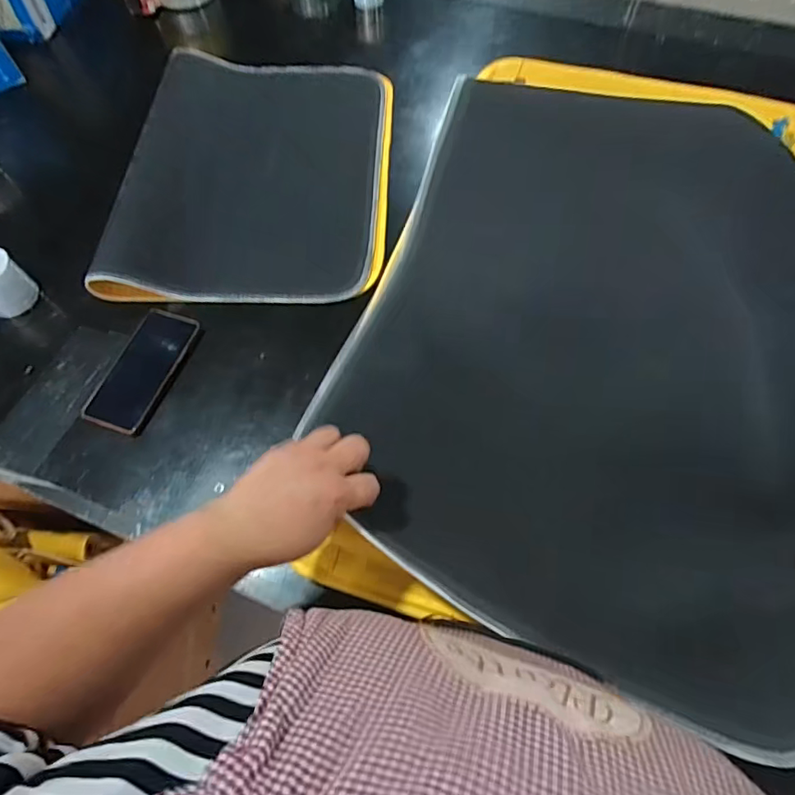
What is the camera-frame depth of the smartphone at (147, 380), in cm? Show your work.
Edges: (183, 316), (106, 428)
True span across the view ≈ 17.0 cm
Span in the image = √((183 − 106)² + (428 − 316)²) = 136 px
Focal length ≈ 520 px
Depth = focal length × true span ÷ span in the image = 520 × 17.0 ÷ 136 = 65.0 cm
